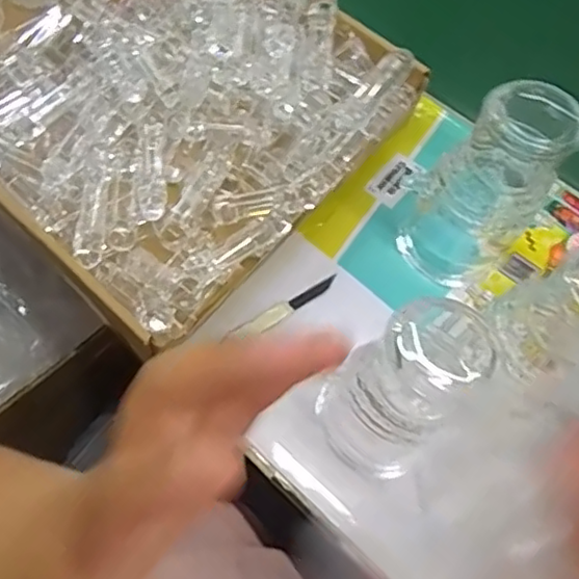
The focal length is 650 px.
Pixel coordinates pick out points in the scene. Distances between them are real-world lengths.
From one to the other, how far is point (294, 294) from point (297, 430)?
0.321ft

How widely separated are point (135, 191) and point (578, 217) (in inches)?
14.05

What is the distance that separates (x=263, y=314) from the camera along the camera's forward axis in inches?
19.80

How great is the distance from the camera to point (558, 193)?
555 mm

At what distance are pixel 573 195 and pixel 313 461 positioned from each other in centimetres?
30.3

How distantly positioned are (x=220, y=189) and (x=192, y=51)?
128mm

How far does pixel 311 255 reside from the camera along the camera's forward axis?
20.44 inches

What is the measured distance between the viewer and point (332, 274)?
517 millimetres

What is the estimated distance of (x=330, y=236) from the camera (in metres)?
0.53

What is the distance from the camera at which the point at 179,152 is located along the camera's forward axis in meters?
0.53

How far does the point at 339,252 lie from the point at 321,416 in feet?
0.42

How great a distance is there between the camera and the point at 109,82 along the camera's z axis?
504 mm

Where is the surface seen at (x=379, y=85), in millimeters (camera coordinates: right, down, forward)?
(70, -161, 507)

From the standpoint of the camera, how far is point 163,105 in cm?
52.4

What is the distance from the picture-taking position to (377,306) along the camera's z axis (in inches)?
20.43

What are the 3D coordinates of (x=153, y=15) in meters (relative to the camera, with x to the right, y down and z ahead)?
(-0.118, -0.238, 0.533)

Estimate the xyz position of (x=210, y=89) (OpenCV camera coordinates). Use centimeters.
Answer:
(-6.5, -16.6, 52.2)

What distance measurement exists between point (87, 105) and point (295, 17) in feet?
0.62
